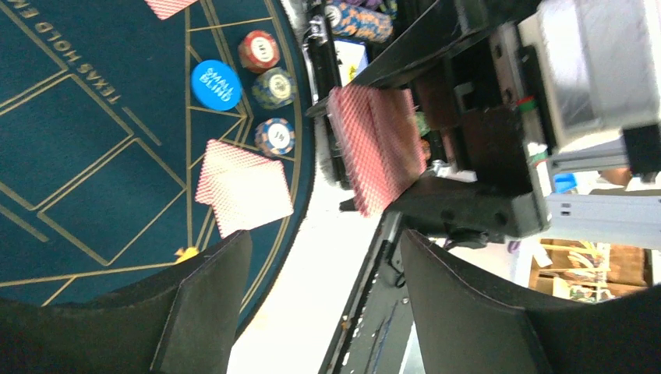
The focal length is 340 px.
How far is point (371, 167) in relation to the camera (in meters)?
0.174

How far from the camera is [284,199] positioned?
38.2 centimetres

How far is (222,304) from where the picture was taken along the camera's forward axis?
0.358ft

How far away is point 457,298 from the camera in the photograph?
85mm

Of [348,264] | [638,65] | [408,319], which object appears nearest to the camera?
[638,65]

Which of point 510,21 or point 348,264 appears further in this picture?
point 348,264

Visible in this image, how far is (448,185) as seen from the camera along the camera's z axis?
197mm

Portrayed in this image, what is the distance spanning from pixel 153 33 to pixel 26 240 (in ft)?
0.642

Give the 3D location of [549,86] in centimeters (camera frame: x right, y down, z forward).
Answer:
(9.2, -4.4, 13.9)

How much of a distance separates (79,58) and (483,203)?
30.9 centimetres

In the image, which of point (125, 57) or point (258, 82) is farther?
point (258, 82)

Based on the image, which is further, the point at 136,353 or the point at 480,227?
the point at 480,227

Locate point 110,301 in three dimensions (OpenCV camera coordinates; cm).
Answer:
(-4.7, 2.3, 7.0)

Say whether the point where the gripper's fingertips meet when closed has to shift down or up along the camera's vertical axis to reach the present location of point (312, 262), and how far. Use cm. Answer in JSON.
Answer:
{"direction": "down", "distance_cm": 6.9}

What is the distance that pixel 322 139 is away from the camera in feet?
1.423

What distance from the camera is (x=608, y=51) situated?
0.294ft

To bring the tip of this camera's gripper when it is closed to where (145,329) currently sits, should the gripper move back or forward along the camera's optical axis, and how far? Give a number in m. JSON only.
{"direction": "back", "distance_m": 0.085}

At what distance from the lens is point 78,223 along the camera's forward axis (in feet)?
0.825

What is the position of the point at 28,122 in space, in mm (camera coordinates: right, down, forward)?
(-217, -48, 237)

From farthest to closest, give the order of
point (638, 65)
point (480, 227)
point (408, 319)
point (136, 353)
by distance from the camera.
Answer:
point (408, 319), point (480, 227), point (638, 65), point (136, 353)

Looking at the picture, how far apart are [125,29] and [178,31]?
0.046 metres

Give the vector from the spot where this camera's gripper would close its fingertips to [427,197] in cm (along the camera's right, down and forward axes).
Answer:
(5.6, -1.5, 4.1)

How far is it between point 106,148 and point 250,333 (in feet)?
0.724

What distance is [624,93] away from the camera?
9.0 cm

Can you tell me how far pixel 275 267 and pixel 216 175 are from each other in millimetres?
118

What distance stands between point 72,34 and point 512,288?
33.7 centimetres

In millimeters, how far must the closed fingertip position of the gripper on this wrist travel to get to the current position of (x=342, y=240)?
302
